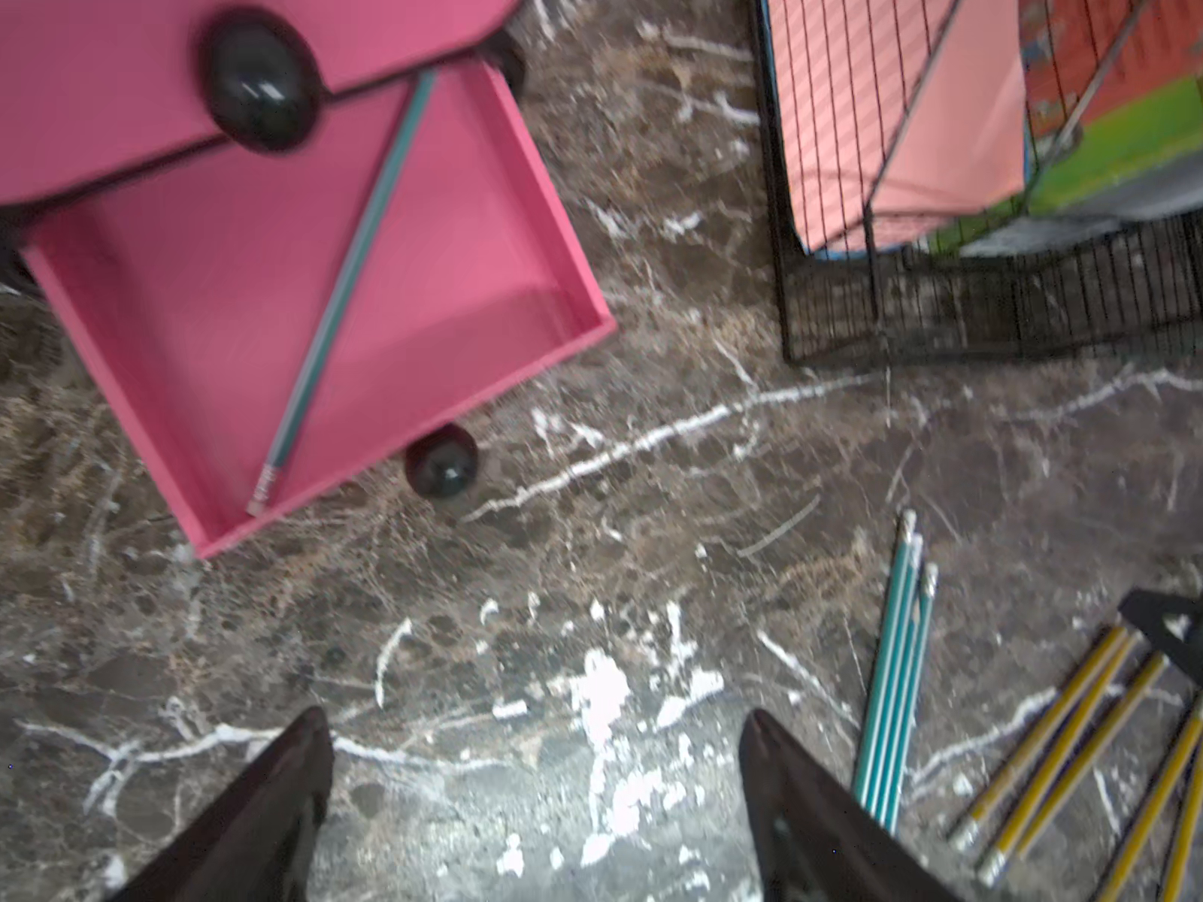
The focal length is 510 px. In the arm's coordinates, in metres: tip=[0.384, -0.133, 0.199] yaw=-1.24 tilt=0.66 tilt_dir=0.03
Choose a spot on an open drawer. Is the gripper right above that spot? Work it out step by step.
Open drawer: pixel (180, 298)
Going straight down, the gripper lands at: (458, 608)
Gap right in the picture ≈ -0.117 m
Gap up in the picture ≈ 0.122 m
Picture right, in the arm's axes = (cos(yaw), sin(yaw)) = (cos(-1.24), sin(-1.24)) = (0.325, -0.946)
Picture up, in the arm's axes = (-sin(yaw), cos(yaw)) = (0.946, 0.325)
Move = gap right × picture right + gap up × picture up = -0.117 × (0.325, -0.946) + 0.122 × (0.946, 0.325) = (0.077, 0.150) m
Target = tip + move = (0.384, -0.133) + (0.077, 0.150) = (0.461, 0.017) m
Length of the move = √(0.077² + 0.150²) = 0.169 m
Lined up (within 0.02 m)? 0.169 ≥ 0.02, so no
